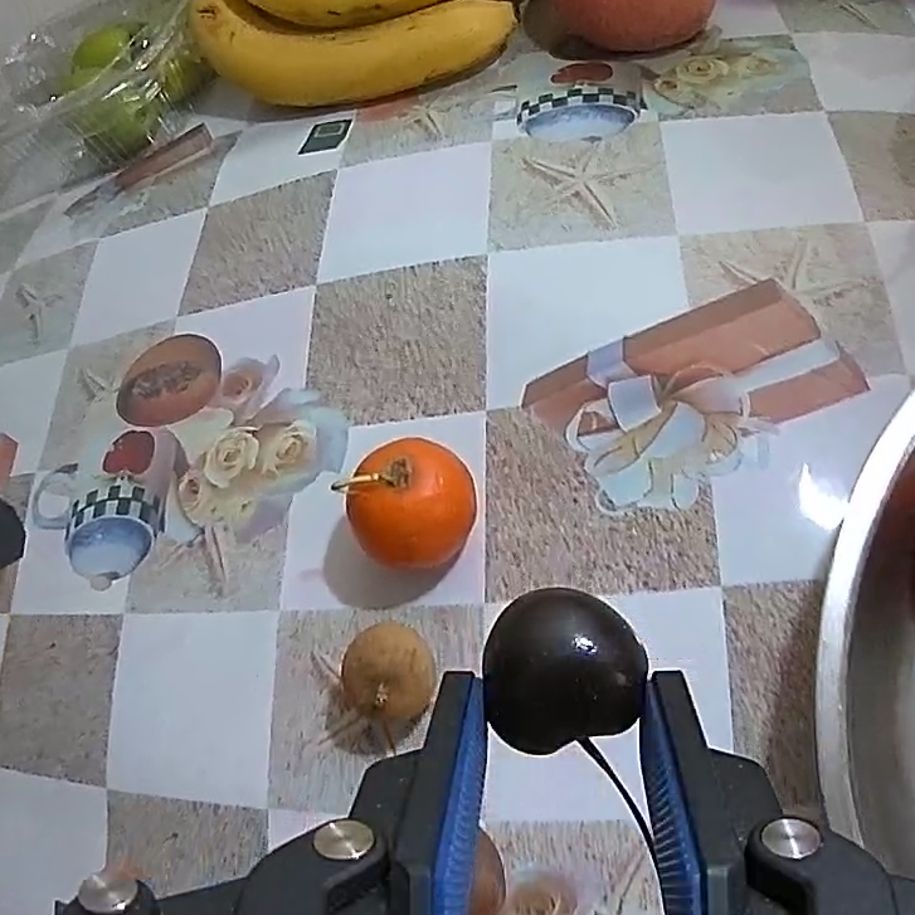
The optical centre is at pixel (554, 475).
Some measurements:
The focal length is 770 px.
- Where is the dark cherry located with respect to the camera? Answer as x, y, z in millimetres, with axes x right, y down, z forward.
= (1, 26, 114)
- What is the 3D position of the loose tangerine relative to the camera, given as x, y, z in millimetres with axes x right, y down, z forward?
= (-37, 1, 198)
